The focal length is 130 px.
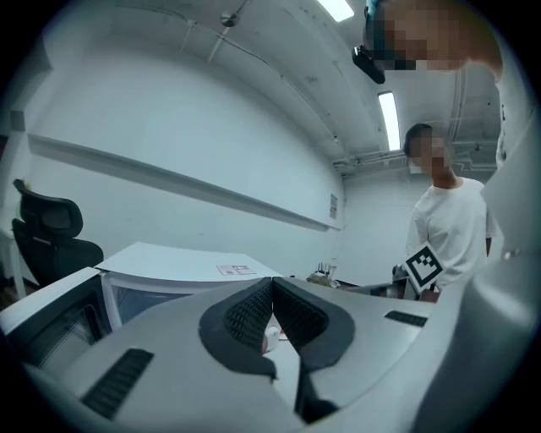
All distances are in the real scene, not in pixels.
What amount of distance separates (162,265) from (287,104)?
2.407 metres

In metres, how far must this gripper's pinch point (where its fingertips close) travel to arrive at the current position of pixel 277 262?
1.871

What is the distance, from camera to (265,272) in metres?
0.346

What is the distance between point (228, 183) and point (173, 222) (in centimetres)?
65.6

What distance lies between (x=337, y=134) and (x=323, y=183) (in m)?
1.081

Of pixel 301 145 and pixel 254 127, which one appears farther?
pixel 301 145

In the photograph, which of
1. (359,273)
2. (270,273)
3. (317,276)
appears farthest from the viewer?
(359,273)

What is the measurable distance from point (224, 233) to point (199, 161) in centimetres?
78.9

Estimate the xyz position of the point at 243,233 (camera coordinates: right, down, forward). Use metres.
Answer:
(-0.323, 0.224, 1.512)

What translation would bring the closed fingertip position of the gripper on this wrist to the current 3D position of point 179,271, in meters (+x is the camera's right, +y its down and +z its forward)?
(-0.202, 0.067, 0.115)

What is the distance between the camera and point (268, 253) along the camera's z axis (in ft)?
5.729

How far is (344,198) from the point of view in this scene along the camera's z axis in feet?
10.510

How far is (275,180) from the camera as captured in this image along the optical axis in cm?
164.3

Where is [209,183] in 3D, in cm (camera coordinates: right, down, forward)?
(-58.5, -30.0, 113.0)

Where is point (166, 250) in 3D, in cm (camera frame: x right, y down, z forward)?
(-33.2, 11.4, 33.5)

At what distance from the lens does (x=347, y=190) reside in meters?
3.171

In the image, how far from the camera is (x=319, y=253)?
2643 millimetres

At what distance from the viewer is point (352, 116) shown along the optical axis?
1679mm

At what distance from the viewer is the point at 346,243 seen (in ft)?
9.617

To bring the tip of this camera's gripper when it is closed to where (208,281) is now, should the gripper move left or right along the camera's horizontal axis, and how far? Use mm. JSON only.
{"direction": "left", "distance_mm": 132}

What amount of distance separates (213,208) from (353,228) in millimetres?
3152

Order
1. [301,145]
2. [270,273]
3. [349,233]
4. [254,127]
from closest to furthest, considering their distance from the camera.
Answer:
[270,273]
[254,127]
[301,145]
[349,233]

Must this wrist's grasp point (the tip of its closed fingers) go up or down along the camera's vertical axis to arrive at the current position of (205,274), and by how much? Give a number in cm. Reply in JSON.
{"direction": "down", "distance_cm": 7.8}

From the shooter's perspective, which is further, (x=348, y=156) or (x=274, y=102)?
(x=348, y=156)

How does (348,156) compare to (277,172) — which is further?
(348,156)

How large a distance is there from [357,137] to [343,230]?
222.2 centimetres

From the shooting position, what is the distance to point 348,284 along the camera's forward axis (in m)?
2.530
